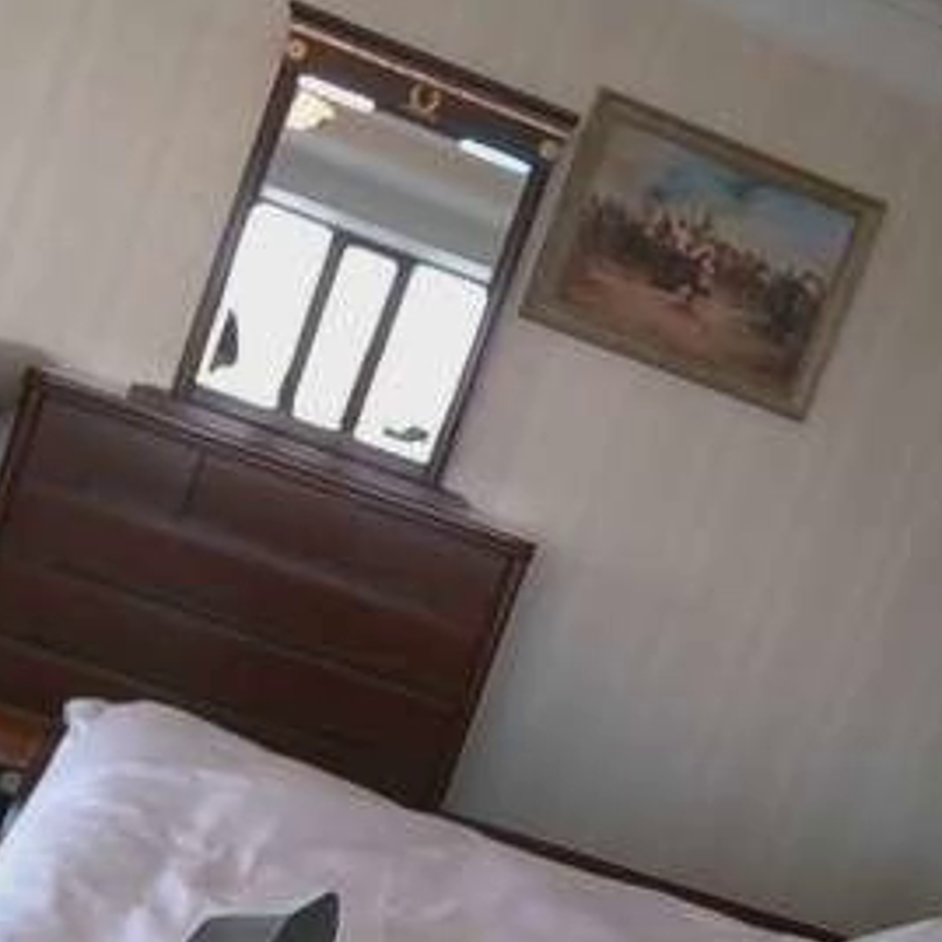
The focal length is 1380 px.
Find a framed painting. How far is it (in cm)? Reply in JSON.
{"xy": [695, 253], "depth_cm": 347.4}
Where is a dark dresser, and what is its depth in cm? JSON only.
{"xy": [204, 565], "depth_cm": 298.4}
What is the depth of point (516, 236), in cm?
338.6
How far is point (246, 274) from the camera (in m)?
3.32
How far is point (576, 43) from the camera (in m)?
3.37
